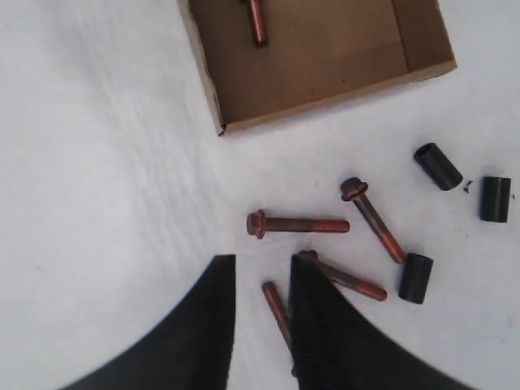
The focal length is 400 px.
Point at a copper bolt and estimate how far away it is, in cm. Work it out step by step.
Position in the image: (338, 276)
Endpoints: (299, 252), (384, 300)
Apparent span = sqrt((384 - 299)**2 + (300 - 252)**2) = 98 px
True span ~ 7.0 cm
Distance = focal length * true span / apparent span = 400 * 7.0 / 98 = 28.6 cm
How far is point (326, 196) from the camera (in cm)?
28.5
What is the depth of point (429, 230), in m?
0.30
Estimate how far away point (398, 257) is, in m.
0.28
